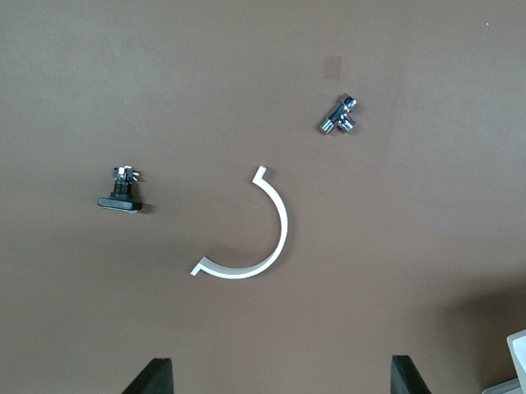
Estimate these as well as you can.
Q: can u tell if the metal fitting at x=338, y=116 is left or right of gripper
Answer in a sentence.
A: The answer is right.
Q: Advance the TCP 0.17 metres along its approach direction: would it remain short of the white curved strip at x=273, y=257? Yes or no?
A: Yes.
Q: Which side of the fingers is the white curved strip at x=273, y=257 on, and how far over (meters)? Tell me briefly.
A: From here, 0.042 metres left.
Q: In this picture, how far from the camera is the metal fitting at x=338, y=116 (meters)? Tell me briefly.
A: 0.512 metres, roughly.
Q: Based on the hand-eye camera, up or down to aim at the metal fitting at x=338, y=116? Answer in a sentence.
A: Go up.
